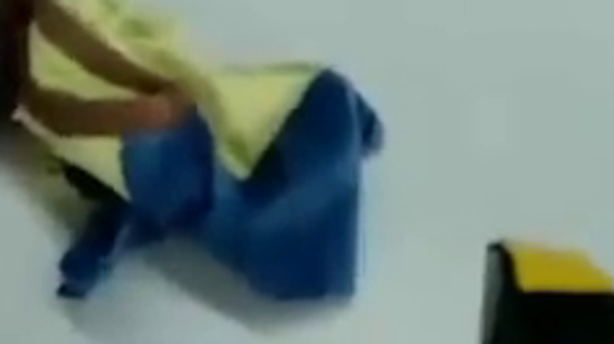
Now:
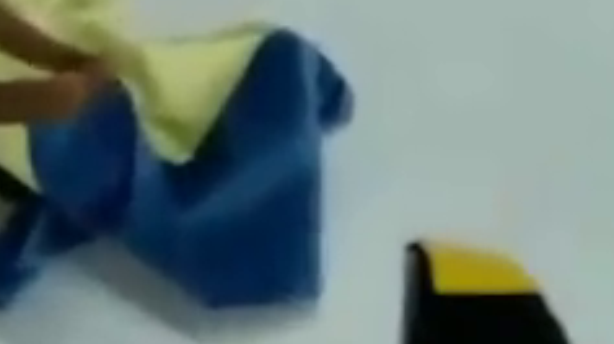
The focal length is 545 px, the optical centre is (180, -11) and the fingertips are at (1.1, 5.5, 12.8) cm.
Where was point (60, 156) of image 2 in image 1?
[150, 168]
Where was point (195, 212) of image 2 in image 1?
[260, 220]
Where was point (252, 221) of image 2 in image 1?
[308, 230]
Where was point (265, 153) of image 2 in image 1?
[316, 174]
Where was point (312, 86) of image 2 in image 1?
[355, 119]
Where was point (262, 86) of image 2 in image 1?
[315, 117]
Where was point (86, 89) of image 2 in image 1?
[171, 111]
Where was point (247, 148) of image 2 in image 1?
[301, 169]
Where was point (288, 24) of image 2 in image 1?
[331, 64]
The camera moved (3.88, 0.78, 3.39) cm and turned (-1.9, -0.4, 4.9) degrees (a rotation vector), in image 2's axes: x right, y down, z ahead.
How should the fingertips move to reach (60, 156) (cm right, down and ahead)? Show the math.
Match in image 1: (150, 168)
Lens distortion: small
With the camera's turn undone = (150, 168) rotated by (1.9, 0.4, -4.9) degrees = (169, 150)
Disparity in x = 169 - 60 = 109 px
Pixels from centre = 169 - 180 = -11 px
Depth = (focal length * move right - pixels from centre * move ahead) / disparity = (545 * 3.88 - (-11) * 3.39) / 109 = (2114.6 - (-37.29)) / 109 = 2151.89 / 109 = 19.7 cm
Right of the camera: about -4.6 cm
Down from the camera: about 6.3 cm
From the fingertips = (right, down, depth) - fingertips = (-4.6, 6.3, 19.7) - (1.1, 5.5, 12.8) = (-5.7, 0.8, 6.9) cm
Between the fingers? no
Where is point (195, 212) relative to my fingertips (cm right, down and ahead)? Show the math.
Match in image 1: (260, 220)
Lens distortion: too large to triangulate
Estimated depth: about 17.8 cm
Right of the camera: about 0.5 cm
Down from the camera: about 7.7 cm
From the fingertips = (right, down, depth) - fingertips = (0.5, 7.7, 17.8) - (1.1, 5.5, 12.8) = (-0.6, 2.2, 5.0) cm
Between the fingers? no
